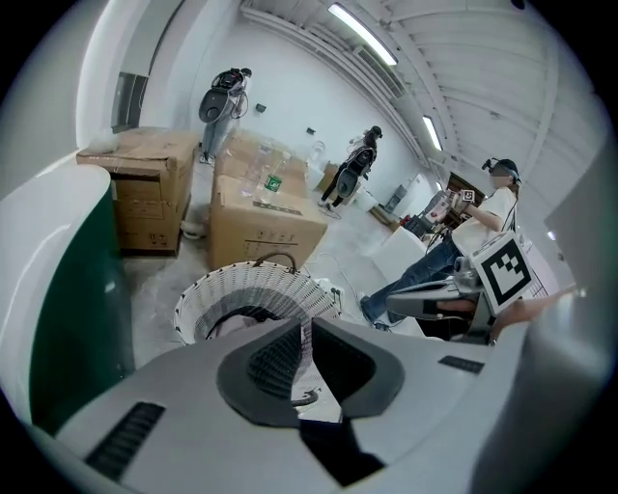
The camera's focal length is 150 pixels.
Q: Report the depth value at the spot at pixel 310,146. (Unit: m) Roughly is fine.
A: About 2.7 m from the camera.
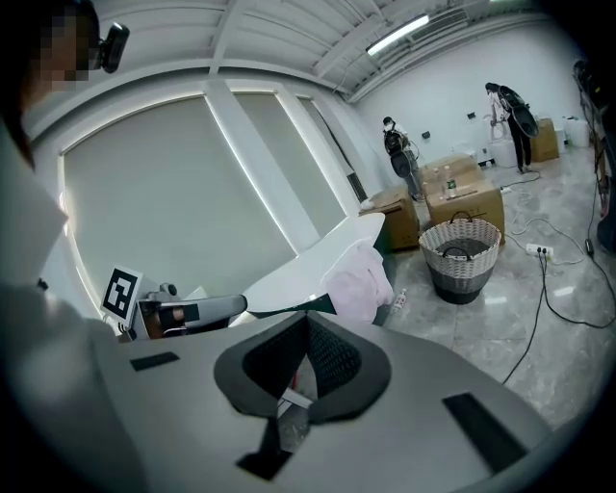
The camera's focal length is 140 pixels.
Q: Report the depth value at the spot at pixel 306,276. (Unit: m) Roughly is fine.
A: About 1.1 m from the camera.
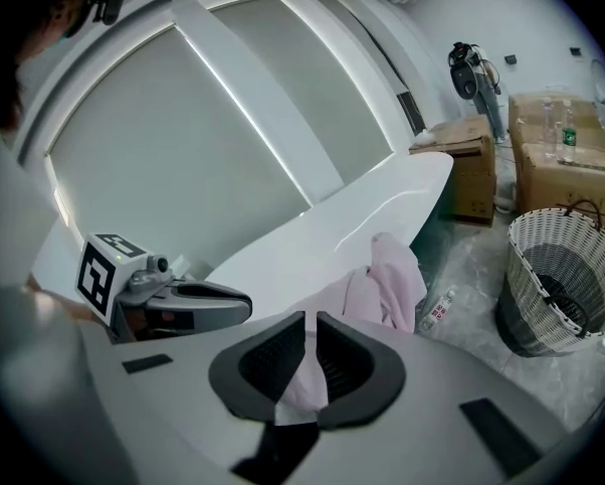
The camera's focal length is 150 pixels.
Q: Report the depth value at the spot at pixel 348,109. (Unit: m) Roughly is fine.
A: About 0.9 m from the camera.
